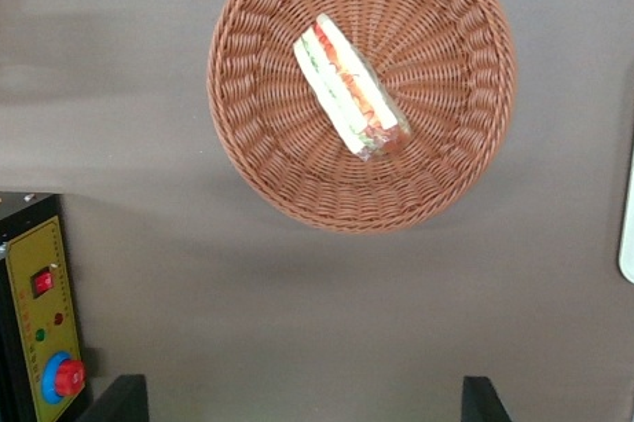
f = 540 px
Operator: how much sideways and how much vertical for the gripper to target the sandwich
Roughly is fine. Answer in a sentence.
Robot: Translate 14 millimeters to the right and 109 millimeters up.
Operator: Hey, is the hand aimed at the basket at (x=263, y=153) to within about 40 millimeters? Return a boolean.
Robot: False
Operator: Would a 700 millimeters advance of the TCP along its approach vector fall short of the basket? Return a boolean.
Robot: False
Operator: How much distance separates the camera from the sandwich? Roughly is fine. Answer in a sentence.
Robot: The sandwich sits about 470 millimeters away.
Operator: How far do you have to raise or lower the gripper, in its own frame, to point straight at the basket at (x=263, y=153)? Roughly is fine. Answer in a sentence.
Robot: The gripper's vertical error to the basket at (x=263, y=153), expressed in its own frame, is 48 millimeters up.
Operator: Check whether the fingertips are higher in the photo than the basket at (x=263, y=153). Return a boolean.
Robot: False.
